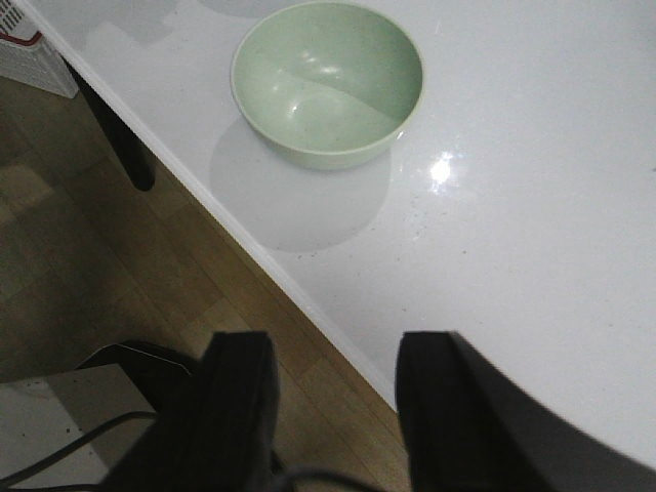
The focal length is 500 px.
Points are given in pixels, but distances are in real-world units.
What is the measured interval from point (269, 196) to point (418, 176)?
0.115 meters

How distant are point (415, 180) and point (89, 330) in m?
0.967

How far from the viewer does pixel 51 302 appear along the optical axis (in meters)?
1.136

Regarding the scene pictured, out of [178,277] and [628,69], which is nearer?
[628,69]

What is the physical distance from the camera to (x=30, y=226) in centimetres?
120.8

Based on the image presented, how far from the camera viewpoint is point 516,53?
43.9cm

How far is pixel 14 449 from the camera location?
0.545 meters

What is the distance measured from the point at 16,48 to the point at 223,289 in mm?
750

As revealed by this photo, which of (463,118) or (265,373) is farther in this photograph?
(463,118)

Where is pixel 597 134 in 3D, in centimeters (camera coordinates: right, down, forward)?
(21.7, -7.9, 40.6)

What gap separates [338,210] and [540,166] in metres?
0.162

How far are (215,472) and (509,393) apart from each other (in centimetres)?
4.9

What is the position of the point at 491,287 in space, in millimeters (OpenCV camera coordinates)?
(116, 37, 351)

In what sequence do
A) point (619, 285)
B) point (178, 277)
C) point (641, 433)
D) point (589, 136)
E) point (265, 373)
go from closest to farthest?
point (265, 373) < point (641, 433) < point (619, 285) < point (589, 136) < point (178, 277)

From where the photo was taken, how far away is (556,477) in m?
0.066

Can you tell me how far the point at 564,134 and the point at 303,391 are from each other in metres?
0.812

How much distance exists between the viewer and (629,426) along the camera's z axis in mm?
316

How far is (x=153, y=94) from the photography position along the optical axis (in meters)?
0.411

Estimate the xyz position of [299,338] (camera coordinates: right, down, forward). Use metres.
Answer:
(-0.055, 0.230, 1.109)

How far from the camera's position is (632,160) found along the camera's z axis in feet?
1.301

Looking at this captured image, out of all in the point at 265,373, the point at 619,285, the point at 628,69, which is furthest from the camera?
the point at 628,69

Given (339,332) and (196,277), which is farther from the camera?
(196,277)

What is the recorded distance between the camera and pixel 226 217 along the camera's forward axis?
36.9 centimetres
